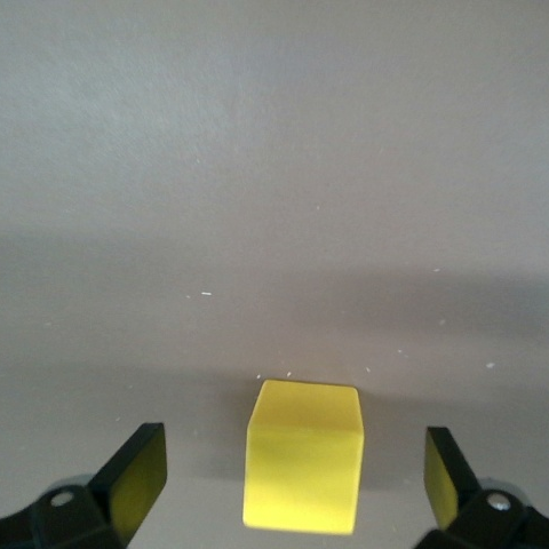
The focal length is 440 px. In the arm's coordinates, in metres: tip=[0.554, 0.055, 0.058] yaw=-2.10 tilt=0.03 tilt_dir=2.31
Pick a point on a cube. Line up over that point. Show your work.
Cube: at (304, 471)
Where the gripper would land: (307, 373)
Gap right in the picture ≈ 0.000 m
Gap up in the picture ≈ -0.026 m
Picture right, in the arm's axes = (cos(yaw), sin(yaw)) = (cos(-2.10), sin(-2.10)) = (-0.505, -0.863)
Picture up, in the arm's axes = (-sin(yaw), cos(yaw)) = (0.863, -0.505)
Move = gap right * picture right + gap up * picture up = 0.000 * (-0.505, -0.863) + (-0.026) * (0.863, -0.505) = (-0.022, 0.013) m
Target = tip + move = (0.554, 0.055) + (-0.022, 0.013) = (0.532, 0.068) m
Distance to move = sqrt((-0.022)^2 + 0.013^2) = 0.026 m
Lined up already (within 0.02 m)? 0.026 >= 0.02, so no
